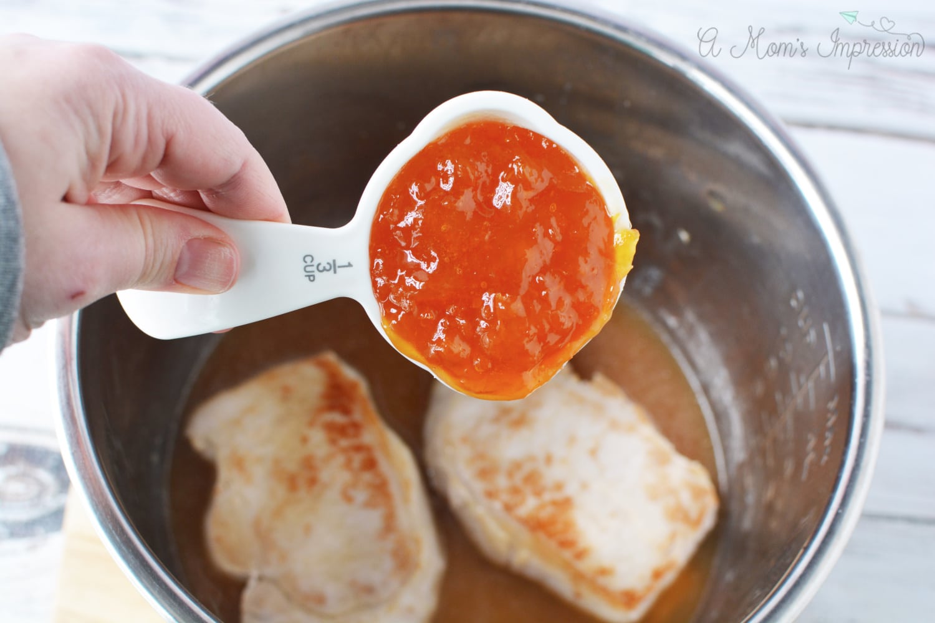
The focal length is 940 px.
Q: Estimate the camera's range to the orange apricot preserves. Use a full sentence.
A: Seen from the camera, the orange apricot preserves lie at a depth of 22.6 cm.
Q: Checking: how far is the white measuring cup @ (345, 248) from the orange apricot preserves @ (495, 259)? Use a full sentence.
A: The distance separating the white measuring cup @ (345, 248) and the orange apricot preserves @ (495, 259) is roughly 3.7 cm.
Q: Out of the point at (915, 513) and the point at (552, 225), which one is the farther away? Use a full sentence.
A: Of the point at (915, 513) and the point at (552, 225), the more distant from the viewpoint is the point at (915, 513).
Q: The white measuring cup — depth? Use a full sentence.
A: The white measuring cup has a depth from the camera of 23.2 cm.
Q: From the camera's point of view, is the point at (366, 242) more than 50 cm away? Write 1 for yes and 0 for no.
A: 0
Q: I'd like the distance from the camera to the point at (443, 164). Use a full sentence.
A: From the viewpoint of this photo, the point at (443, 164) is 22.8 cm away.
